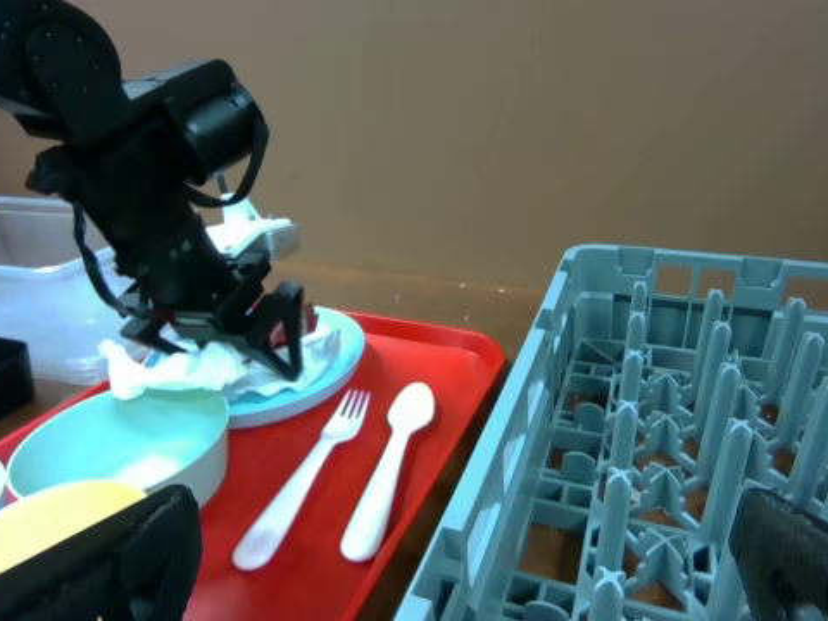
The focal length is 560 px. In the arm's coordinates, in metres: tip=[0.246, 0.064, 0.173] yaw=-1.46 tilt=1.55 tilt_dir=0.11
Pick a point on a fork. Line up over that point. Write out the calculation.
Fork: at (304, 480)
Where the gripper would land: below the picture
Offset right in the picture ≈ -0.106 m
Offset up in the picture ≈ 0.199 m
Picture right, in the arm's axes = (cos(yaw), sin(yaw)) = (cos(-1.46), sin(-1.46)) = (0.111, -0.994)
Picture up, in the arm's axes = (-sin(yaw), cos(yaw)) = (0.994, 0.111)
Move = offset right × picture right + offset up × picture up = -0.106 × (0.111, -0.994) + 0.199 × (0.994, 0.111) = (0.186, 0.127) m
Target = tip + move = (0.246, 0.064) + (0.186, 0.127) = (0.432, 0.191) m
Length of the move = √(0.186² + 0.127²) = 0.225 m
Lined up before the move (within 0.02 m)? 0.225 ≥ 0.02, so no
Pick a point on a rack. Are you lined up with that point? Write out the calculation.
Rack: at (732, 451)
Where the gripper would land: below the picture
Offset right in the picture ≈ 0.132 m
Offset up in the picture ≈ 0.153 m
Picture right, in the arm's axes = (cos(yaw), sin(yaw)) = (cos(-1.46), sin(-1.46)) = (0.111, -0.994)
Picture up, in the arm's axes = (-sin(yaw), cos(yaw)) = (0.994, 0.111)
Move = offset right × picture right + offset up × picture up = 0.132 × (0.111, -0.994) + 0.153 × (0.994, 0.111) = (0.167, -0.114) m
Target = tip + move = (0.246, 0.064) + (0.167, -0.114) = (0.413, -0.050) m
Length of the move = √(0.167² + (-0.114)²) = 0.202 m
Lined up (within 0.02 m)? 0.202 ≥ 0.02, so no
